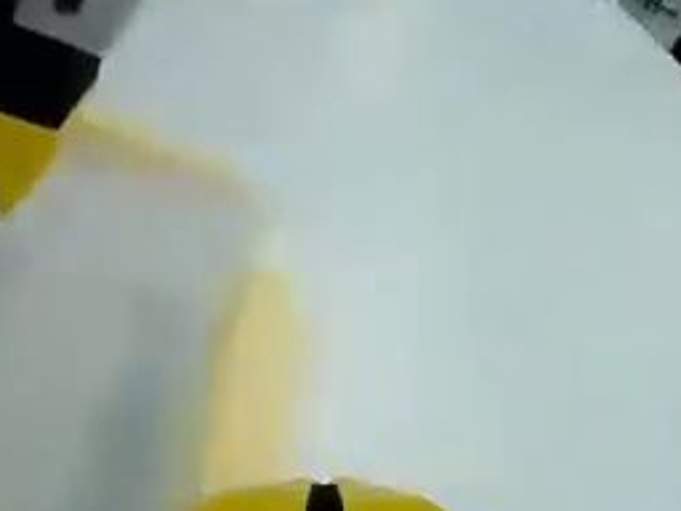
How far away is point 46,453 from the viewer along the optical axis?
16.1cm

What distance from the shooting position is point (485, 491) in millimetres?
209

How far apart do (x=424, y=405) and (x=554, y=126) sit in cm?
37.2

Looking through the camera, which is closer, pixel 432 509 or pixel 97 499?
pixel 432 509

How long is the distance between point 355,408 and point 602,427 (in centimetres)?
13.4

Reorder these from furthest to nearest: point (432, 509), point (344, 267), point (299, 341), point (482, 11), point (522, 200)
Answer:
point (482, 11) > point (522, 200) > point (344, 267) > point (299, 341) > point (432, 509)

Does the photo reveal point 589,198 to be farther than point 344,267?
Yes

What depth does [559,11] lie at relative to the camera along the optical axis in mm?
966

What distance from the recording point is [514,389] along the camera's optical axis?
0.253m

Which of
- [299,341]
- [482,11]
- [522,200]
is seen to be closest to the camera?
[299,341]

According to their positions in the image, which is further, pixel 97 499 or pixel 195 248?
pixel 195 248

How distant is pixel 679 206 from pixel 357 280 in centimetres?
41.0

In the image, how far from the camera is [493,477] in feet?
0.704

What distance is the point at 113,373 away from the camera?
191mm

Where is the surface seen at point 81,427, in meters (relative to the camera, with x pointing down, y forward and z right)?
(0.060, 0.173, -0.089)

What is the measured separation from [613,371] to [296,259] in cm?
18.7

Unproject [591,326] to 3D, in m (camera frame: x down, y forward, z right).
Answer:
(0.042, 0.309, 0.149)

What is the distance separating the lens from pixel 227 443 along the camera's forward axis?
0.189 m

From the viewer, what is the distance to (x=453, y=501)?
20.1 centimetres

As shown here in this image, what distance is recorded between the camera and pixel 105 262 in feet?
0.737

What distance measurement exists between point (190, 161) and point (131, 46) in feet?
0.428

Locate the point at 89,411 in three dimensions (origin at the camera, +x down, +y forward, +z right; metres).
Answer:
(0.055, 0.178, -0.087)

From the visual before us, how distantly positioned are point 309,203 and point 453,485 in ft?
0.528
